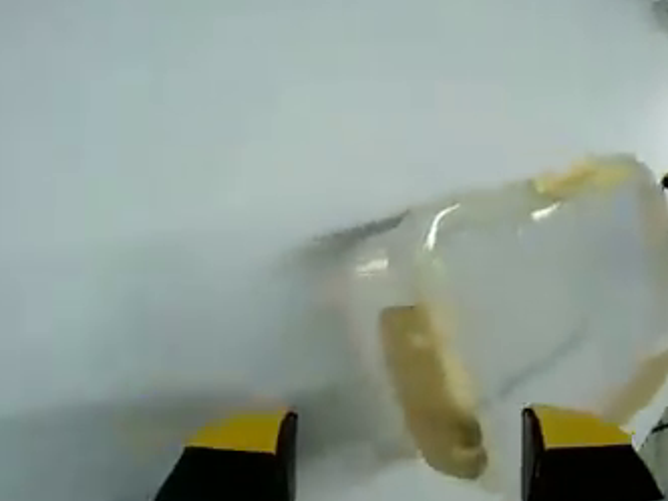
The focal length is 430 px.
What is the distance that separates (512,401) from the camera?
21.1 centimetres

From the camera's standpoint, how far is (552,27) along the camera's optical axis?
27.2cm

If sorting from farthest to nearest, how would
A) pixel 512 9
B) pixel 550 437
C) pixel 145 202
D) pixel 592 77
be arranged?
1. pixel 592 77
2. pixel 512 9
3. pixel 145 202
4. pixel 550 437

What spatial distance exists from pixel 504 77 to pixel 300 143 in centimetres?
14.8

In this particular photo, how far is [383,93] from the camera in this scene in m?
0.202

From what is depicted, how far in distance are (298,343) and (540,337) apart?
0.143m

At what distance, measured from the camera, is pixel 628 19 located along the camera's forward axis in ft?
1.141

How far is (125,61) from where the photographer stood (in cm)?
15.4

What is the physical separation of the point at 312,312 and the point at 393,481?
0.293 feet

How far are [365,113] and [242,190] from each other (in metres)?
0.071

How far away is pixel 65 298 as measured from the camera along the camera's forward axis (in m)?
0.138

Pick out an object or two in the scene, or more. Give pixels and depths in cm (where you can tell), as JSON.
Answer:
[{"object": "round white table", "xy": [157, 29], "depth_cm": 16.0}, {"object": "clear plastic food container", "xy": [530, 300]}]

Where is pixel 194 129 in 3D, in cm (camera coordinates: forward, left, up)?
(16.4, 5.9, 4.7)

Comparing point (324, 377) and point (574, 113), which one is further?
point (574, 113)

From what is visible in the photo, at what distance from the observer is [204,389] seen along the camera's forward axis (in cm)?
15.5

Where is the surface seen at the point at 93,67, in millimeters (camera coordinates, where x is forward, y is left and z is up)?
(148, 106, 71)

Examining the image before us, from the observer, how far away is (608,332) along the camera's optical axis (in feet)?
0.829

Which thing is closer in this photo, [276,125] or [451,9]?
[276,125]
